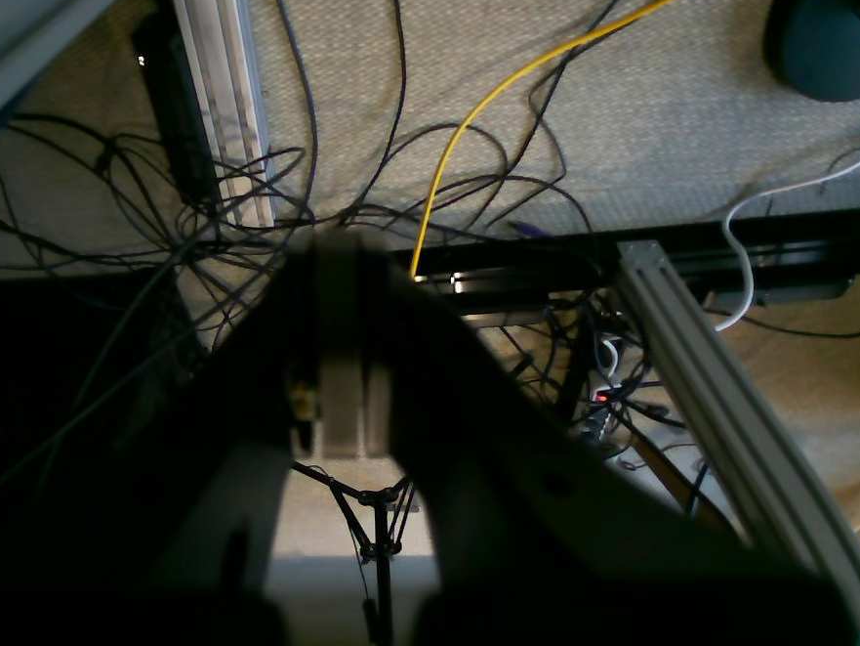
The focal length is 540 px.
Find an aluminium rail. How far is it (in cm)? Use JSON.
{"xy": [714, 412], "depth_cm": 59.7}
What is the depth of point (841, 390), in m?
1.018
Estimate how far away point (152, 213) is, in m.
0.746
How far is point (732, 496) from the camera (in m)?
0.573
